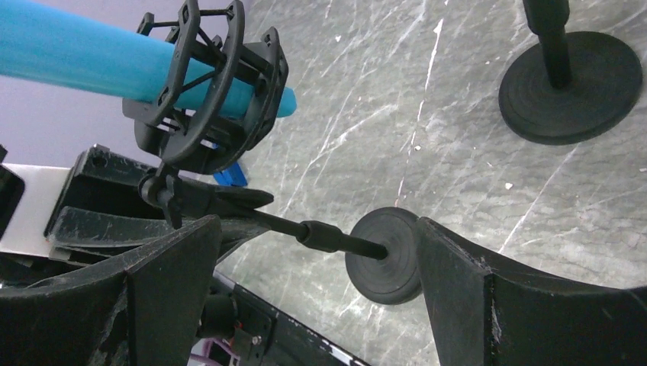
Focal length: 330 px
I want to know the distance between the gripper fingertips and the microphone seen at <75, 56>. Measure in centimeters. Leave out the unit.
12.0
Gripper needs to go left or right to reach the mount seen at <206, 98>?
left
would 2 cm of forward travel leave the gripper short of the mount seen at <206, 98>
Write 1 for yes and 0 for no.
1
